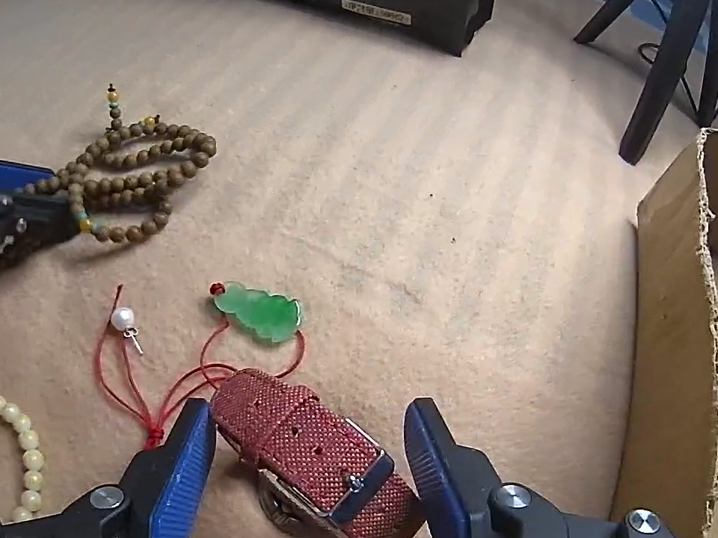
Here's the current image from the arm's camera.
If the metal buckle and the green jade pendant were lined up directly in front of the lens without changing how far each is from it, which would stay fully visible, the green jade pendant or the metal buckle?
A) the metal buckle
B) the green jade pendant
A) the metal buckle
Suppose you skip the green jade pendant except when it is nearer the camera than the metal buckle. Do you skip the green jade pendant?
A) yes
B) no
A) yes
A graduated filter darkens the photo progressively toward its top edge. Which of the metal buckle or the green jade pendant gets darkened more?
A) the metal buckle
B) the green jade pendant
B) the green jade pendant
